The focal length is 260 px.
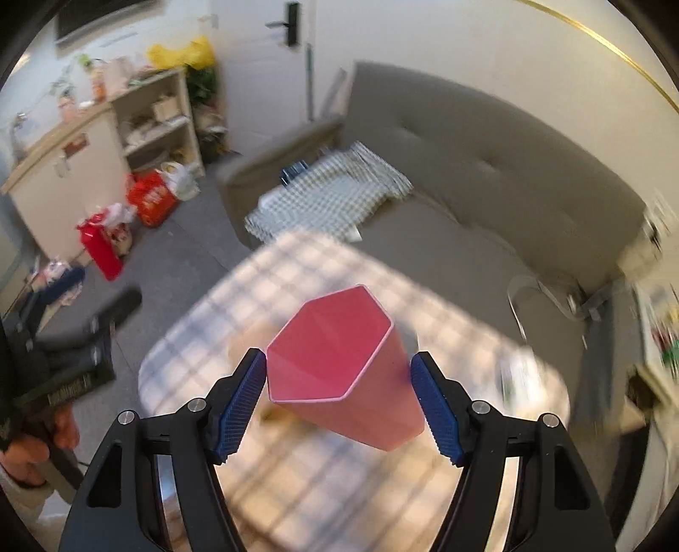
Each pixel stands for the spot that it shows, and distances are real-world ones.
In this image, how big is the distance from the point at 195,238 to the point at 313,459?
1.22 metres

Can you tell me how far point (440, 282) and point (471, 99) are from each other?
591 millimetres

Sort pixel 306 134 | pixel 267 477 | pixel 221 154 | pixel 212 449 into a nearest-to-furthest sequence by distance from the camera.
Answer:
1. pixel 212 449
2. pixel 267 477
3. pixel 306 134
4. pixel 221 154

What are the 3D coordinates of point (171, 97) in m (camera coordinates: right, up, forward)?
(-1.038, 1.161, 1.044)

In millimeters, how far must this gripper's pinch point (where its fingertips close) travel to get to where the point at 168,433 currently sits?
90

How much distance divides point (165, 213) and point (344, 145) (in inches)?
41.78

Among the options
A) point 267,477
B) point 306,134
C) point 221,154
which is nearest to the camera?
point 267,477

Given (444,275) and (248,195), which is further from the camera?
(248,195)

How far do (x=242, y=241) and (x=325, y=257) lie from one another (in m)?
0.63

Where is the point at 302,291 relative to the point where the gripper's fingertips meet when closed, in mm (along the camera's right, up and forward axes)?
(-56, 27, 255)

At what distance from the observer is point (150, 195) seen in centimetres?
110.0

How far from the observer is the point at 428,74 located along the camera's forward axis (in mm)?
641

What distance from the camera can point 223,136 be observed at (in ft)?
5.29

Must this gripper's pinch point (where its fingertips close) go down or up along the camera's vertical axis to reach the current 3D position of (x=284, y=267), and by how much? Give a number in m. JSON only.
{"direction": "up", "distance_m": 0.065}

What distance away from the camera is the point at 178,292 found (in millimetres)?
971

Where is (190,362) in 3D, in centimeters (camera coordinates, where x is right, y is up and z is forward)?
(-20.4, -10.6, 30.5)

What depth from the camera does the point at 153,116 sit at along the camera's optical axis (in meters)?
1.11

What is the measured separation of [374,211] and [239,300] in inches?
22.28

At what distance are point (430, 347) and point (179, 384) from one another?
34.9 centimetres

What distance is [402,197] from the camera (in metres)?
0.87

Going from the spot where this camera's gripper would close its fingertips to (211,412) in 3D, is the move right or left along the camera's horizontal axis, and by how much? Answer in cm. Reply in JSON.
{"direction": "left", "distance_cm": 4.1}

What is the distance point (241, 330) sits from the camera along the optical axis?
342 millimetres

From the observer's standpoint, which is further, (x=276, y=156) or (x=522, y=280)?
(x=276, y=156)

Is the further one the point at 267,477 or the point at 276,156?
the point at 276,156

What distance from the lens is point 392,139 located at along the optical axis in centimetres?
82.4

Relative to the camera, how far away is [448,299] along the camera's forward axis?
2.116 ft

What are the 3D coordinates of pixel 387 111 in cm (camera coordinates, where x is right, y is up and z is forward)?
(17.1, 61.7, 77.4)
